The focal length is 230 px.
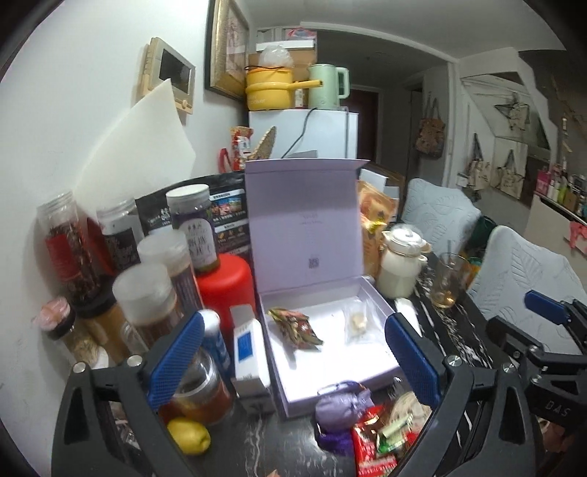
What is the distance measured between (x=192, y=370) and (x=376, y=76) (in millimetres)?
3560

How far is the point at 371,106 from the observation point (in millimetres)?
3099

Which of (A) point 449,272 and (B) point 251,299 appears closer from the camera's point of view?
(B) point 251,299

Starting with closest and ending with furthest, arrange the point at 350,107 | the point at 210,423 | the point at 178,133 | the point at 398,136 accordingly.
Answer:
the point at 210,423 → the point at 178,133 → the point at 398,136 → the point at 350,107

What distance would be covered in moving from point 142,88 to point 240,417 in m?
0.591

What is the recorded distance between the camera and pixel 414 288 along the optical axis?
19.73 inches

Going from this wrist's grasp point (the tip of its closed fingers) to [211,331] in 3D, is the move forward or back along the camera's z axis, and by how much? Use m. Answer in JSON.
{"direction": "forward", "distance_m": 0.100}

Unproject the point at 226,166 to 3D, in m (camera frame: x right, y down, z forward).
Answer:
(-0.268, -0.335, 0.851)

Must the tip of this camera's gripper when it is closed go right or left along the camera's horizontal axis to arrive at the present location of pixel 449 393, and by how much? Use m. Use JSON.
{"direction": "right", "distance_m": 0.050}

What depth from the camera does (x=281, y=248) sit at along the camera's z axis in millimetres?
410

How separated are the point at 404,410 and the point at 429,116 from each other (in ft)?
8.464

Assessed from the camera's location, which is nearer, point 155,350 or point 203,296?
point 155,350

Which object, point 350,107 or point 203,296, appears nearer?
point 203,296

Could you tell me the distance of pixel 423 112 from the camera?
1.828 meters

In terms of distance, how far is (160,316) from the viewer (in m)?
0.164

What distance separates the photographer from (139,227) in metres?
0.246

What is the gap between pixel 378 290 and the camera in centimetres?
48.3

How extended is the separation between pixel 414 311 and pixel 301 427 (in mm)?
321

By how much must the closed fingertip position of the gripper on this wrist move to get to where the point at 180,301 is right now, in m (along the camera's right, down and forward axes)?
(-0.122, 0.023, 0.090)

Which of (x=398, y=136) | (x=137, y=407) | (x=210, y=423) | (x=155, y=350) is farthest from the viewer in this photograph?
(x=398, y=136)

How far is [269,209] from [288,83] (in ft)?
2.564

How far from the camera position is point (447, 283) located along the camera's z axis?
0.403 metres

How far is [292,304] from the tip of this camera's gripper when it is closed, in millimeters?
315

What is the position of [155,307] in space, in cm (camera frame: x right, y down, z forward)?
(-11.4, 4.9, 15.9)

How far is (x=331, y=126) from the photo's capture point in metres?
0.920

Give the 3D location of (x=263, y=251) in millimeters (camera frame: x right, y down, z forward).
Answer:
(-51, 5, 403)

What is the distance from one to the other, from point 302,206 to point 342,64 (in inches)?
109.82
